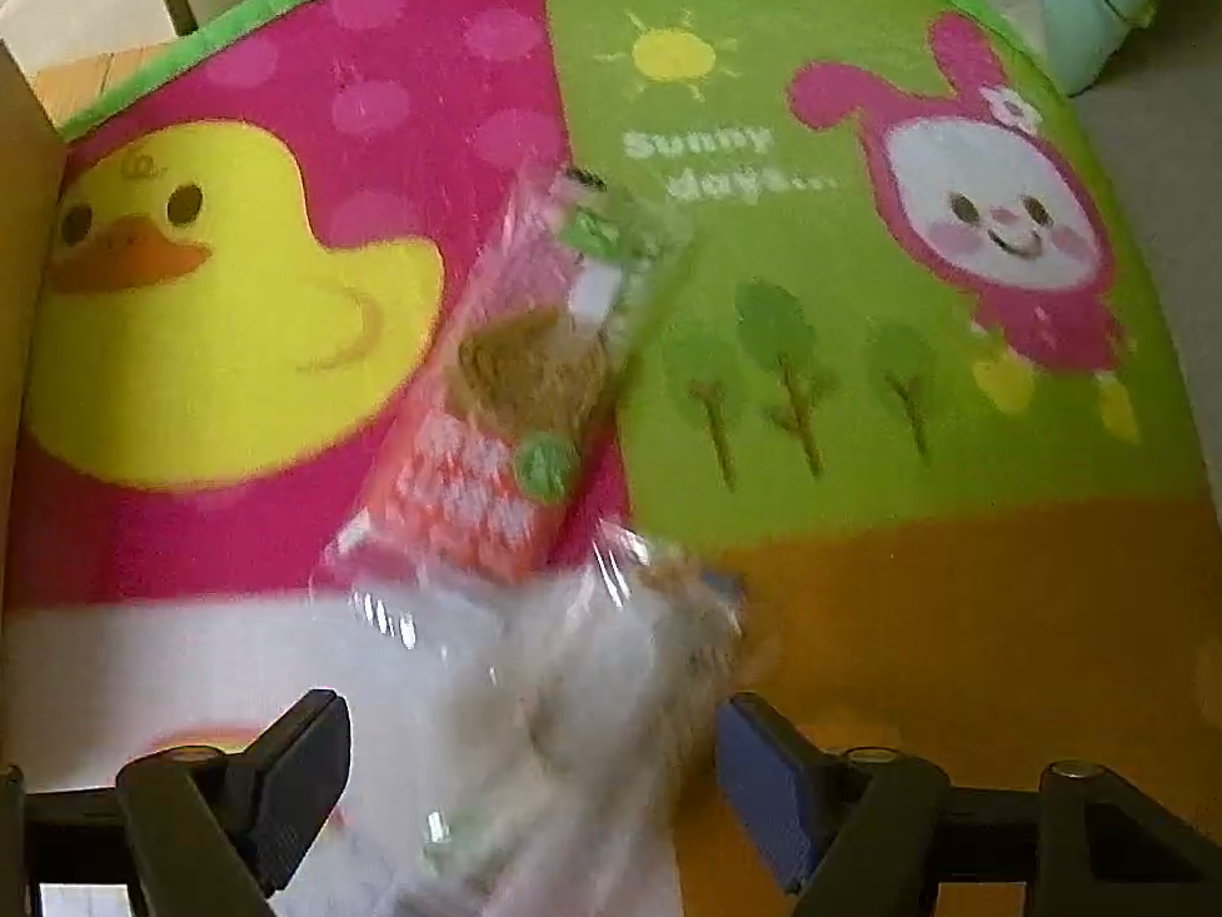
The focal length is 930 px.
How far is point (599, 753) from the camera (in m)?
0.182
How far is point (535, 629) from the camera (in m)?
0.193
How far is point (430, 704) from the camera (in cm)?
18.8
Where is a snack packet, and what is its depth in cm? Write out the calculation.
Pixel: (470, 488)
Opposite edges: (428, 358), (593, 438)
Size in pixels = sqrt((593 - 428)^2 + (438 - 358)^2) = 183 px
Physical size: about 4.1 cm
Distance = focal length * physical size / size in pixels = 930 * 4.1 / 183 = 20.8 cm
